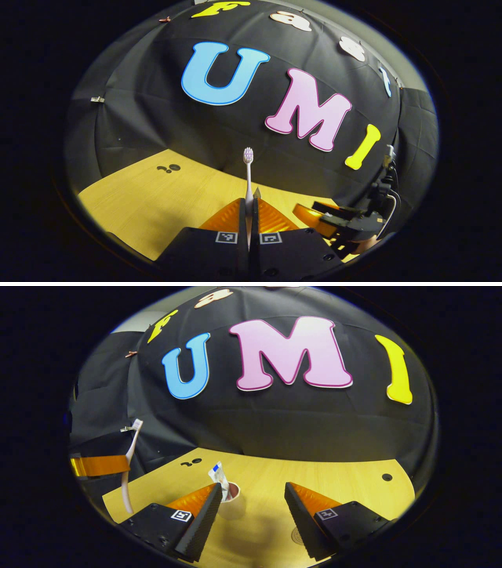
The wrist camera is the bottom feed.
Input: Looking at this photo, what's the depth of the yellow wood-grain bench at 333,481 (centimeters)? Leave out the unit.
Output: 32.6
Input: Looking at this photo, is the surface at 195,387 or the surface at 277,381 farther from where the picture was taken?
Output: surface at 195,387
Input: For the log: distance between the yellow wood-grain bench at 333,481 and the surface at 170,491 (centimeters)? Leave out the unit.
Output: 58.0
